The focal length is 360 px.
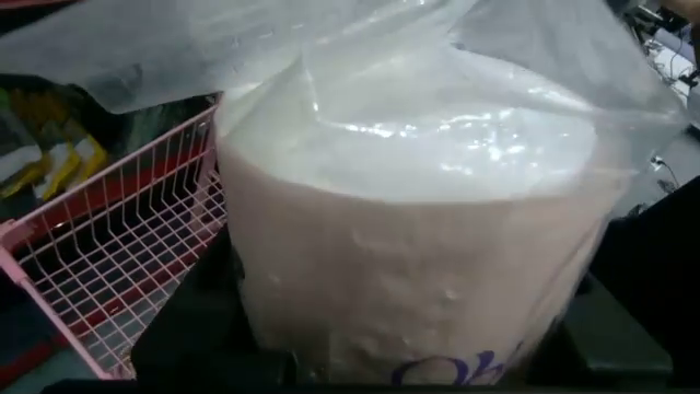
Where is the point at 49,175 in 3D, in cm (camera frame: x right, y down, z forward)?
(-51.8, -3.6, 60.9)

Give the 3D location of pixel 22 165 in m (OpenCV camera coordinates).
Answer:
(-0.544, -0.051, 0.587)

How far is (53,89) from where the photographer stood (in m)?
0.67

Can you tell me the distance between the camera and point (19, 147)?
23.01 inches

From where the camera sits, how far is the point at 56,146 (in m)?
0.62

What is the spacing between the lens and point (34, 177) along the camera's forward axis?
0.60 meters

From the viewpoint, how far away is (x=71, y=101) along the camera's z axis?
2.253 ft

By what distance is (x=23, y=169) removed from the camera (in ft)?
1.94

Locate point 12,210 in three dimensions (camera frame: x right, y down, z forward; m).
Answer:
(-0.562, 0.024, 0.589)

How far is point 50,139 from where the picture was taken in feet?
2.06

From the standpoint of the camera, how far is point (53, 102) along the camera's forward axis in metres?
0.67

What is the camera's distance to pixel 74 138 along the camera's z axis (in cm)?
64.6
